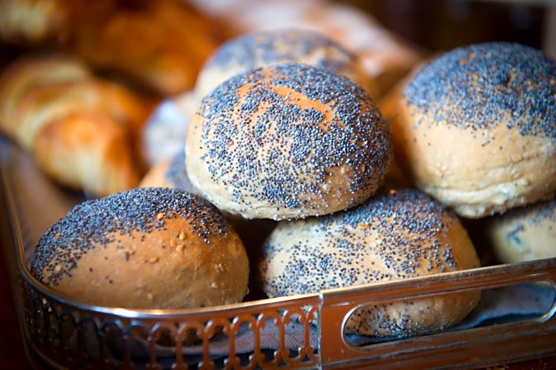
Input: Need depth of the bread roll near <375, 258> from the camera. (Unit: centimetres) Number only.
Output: 32.8
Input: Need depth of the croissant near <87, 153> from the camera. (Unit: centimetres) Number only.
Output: 47.5
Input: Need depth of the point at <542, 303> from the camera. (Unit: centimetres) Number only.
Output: 34.7
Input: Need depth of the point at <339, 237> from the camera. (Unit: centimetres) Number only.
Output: 33.4
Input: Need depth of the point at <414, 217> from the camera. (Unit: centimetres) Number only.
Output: 33.8
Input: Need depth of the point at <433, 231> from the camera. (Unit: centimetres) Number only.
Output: 33.5
